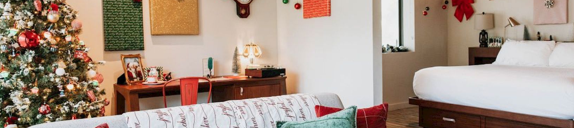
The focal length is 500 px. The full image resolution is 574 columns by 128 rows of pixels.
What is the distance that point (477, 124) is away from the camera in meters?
4.60

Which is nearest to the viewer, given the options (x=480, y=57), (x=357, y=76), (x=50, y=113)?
(x=50, y=113)

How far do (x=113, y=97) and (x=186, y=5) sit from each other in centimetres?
123

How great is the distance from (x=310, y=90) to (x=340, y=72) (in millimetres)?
623

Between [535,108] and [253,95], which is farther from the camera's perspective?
[253,95]

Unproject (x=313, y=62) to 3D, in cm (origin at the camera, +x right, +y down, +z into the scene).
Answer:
(30, -2, 569)

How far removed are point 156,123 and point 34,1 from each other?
2055 mm

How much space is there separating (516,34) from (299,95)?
4285mm

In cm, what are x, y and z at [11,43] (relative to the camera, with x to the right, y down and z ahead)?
(-205, -15, 377)

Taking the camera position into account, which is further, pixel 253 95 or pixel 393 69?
pixel 393 69

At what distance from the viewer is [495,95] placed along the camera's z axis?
434 cm

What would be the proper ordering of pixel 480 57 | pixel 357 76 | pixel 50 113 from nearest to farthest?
pixel 50 113
pixel 357 76
pixel 480 57

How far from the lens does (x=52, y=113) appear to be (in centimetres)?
390

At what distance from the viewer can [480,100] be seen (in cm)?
447

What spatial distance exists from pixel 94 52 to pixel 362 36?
8.74 ft

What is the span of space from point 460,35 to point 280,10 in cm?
269

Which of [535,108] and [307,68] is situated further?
[307,68]

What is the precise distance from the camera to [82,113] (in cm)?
407

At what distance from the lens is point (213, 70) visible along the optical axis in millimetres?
5735

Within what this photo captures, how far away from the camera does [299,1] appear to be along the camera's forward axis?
578 centimetres

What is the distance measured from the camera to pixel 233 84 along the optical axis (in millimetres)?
5243

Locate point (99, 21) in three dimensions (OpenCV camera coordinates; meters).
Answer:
(-1.87, -0.42, 5.04)

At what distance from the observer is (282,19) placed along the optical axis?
6155mm
